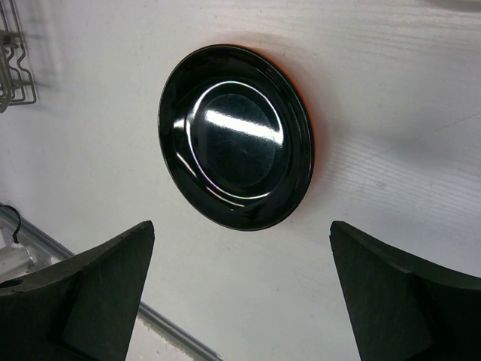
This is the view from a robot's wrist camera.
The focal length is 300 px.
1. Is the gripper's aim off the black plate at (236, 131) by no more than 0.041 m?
Yes
